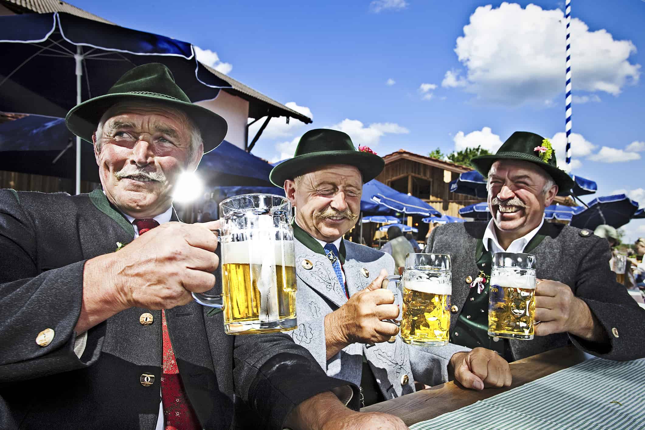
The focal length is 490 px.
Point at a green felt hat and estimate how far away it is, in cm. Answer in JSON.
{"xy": [151, 92], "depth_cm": 85.9}
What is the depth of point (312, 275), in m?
1.060
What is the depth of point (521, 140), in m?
1.289
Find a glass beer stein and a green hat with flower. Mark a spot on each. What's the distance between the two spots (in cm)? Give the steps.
Glass beer stein: pixel (255, 265), depth ≈ 58.9 cm
Green hat with flower: pixel (327, 154), depth ≈ 113.1 cm
Offset across the image ≈ 22.0 cm
Depth offset = 113.1 − 58.9 = 54.2 cm
Distance = √(offset across the image² + depth offset²) = √(22.0² + 54.2²) = 58.5 cm
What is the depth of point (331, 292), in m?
1.065
